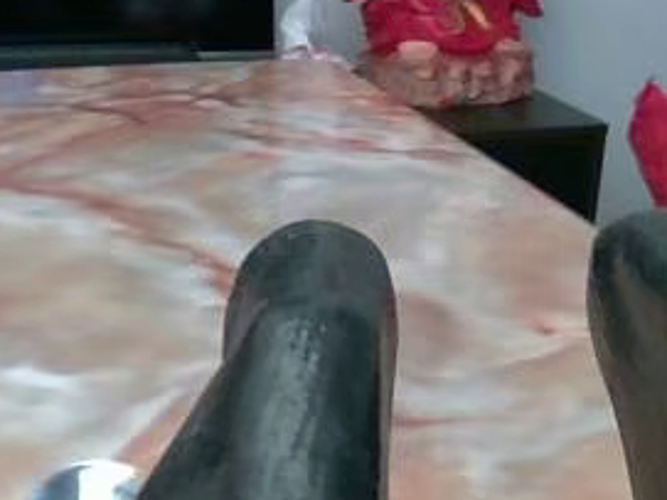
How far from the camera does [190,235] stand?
0.485 metres

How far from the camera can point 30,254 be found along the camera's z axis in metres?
0.460

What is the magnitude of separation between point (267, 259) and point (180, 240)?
39.1cm

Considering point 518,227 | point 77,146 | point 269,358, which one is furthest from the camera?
point 77,146

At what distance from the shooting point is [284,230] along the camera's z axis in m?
0.104

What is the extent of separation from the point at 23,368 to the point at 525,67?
4.318 feet

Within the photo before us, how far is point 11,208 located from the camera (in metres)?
0.522

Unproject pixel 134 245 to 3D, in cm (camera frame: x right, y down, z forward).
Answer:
(-9.5, -0.2, 47.4)

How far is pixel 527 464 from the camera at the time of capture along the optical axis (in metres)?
0.303

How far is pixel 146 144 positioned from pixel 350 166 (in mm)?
140

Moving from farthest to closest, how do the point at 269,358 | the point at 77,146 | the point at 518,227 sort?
the point at 77,146, the point at 518,227, the point at 269,358

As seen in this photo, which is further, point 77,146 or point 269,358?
point 77,146

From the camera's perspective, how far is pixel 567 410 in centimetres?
33.3

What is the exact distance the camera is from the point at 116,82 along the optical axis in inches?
32.68

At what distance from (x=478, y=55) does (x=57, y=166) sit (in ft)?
3.345

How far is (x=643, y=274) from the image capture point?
0.281 ft

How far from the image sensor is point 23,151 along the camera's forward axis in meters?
0.629

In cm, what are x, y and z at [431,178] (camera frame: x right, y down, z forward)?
(5.8, -4.1, 58.3)

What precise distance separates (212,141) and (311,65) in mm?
279

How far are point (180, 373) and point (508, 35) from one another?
1287 mm

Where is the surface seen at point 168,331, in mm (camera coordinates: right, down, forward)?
(-64, 32, 387)

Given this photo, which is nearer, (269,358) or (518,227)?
(269,358)
